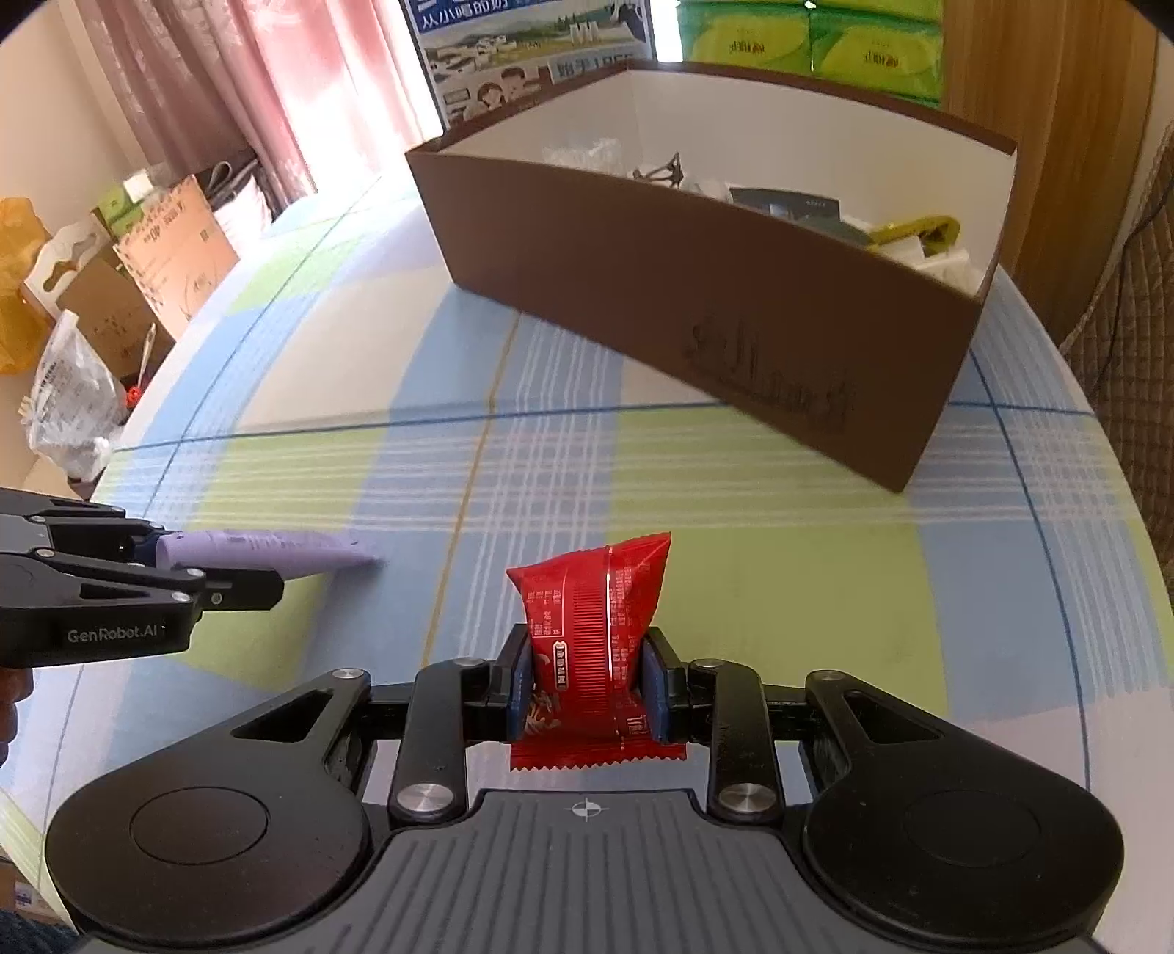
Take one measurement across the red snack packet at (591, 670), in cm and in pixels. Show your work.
True size: about 5.0 cm
Opposite edges: (583, 551), (598, 764)
Size in pixels = sqrt((598 - 583)^2 + (764 - 551)^2) = 214 px
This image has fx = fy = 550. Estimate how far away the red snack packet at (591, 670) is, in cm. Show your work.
Distance from the camera = focal length * true size / size in pixels = 550 * 5.0 / 214 = 12.9 cm
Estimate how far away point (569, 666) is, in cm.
11.8
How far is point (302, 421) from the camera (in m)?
0.34
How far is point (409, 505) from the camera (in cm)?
28.5
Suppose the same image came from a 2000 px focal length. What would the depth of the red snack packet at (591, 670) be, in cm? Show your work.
Distance from the camera = focal length * true size / size in pixels = 2000 * 5.0 / 214 = 46.7 cm
